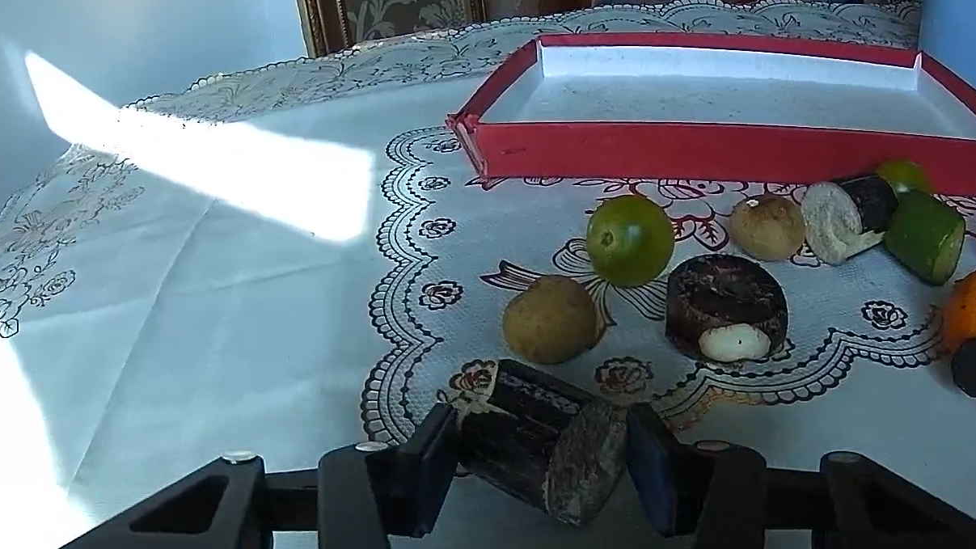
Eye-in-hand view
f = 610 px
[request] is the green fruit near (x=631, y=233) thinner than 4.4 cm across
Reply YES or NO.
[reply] YES
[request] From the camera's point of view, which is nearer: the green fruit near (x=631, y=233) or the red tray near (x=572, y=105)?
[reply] the green fruit
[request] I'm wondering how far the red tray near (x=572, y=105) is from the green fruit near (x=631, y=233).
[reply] approx. 19.8 cm
